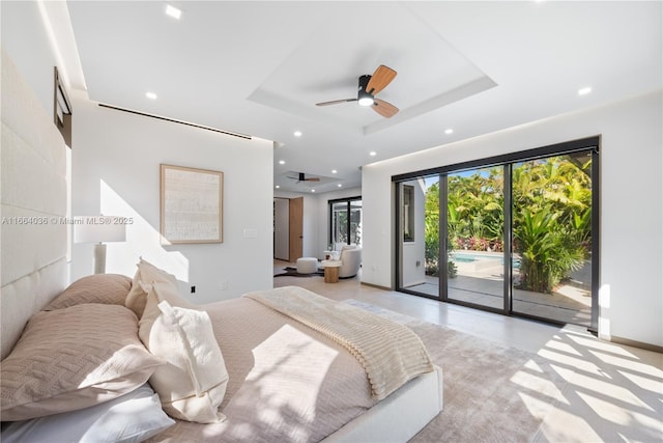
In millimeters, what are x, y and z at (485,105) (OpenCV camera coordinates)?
(1642, -1239, 2906)

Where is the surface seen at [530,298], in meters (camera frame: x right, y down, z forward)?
(2.75, 1.06, 3.75)

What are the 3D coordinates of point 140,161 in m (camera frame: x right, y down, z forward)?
(-2.35, -0.74, 3.35)

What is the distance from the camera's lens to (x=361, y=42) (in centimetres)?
216

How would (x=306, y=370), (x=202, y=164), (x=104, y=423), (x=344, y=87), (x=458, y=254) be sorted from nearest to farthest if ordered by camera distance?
(x=104, y=423)
(x=306, y=370)
(x=344, y=87)
(x=202, y=164)
(x=458, y=254)

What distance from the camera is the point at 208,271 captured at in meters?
3.82

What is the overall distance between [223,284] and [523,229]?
170 inches

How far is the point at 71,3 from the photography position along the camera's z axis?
161 cm

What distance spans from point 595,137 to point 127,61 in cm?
471

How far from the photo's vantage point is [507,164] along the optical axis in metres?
3.87

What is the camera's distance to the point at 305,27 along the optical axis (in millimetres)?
1834

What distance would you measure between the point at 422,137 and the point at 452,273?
90.0 inches

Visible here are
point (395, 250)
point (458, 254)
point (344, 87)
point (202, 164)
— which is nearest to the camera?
point (344, 87)

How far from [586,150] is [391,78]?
274 cm

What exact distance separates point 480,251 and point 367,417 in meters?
3.63

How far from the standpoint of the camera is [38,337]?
0.94m

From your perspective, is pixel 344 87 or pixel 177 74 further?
pixel 344 87

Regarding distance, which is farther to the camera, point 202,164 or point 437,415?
point 202,164

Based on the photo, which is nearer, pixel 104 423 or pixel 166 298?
pixel 104 423

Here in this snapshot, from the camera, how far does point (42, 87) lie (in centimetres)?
180

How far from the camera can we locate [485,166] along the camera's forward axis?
407cm

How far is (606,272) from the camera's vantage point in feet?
9.82

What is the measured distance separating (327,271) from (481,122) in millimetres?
4068
